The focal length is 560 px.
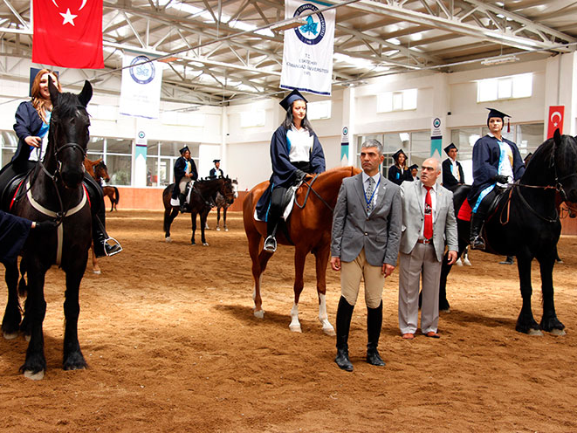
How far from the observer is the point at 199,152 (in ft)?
119

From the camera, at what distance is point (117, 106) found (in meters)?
32.5

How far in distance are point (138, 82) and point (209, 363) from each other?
1415cm

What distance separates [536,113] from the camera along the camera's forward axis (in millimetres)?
20658

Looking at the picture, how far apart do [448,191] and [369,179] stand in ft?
4.83

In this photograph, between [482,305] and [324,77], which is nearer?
[482,305]

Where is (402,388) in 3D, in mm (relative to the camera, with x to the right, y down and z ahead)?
(865, 1298, 4234)

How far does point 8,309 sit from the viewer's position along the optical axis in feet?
17.5

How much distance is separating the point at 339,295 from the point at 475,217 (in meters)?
2.24

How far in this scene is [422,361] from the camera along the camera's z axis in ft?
16.2

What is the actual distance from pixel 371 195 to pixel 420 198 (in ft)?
4.08

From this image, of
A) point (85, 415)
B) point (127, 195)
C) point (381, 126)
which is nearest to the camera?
point (85, 415)

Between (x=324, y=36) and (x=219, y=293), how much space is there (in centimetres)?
720

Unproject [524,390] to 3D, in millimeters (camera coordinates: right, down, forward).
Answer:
(1786, 1320, 4246)

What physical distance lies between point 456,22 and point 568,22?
15.4 ft

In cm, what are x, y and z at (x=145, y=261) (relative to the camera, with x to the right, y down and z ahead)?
(-283, 89, 1101)

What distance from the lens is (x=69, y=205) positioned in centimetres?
434

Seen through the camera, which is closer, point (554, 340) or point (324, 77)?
point (554, 340)

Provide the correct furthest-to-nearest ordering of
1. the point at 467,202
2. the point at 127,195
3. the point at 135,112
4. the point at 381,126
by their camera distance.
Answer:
the point at 127,195, the point at 381,126, the point at 135,112, the point at 467,202

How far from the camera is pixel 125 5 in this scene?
60.1 ft

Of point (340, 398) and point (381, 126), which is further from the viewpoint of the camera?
point (381, 126)

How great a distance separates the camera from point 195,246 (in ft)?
45.8

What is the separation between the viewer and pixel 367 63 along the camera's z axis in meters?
25.6
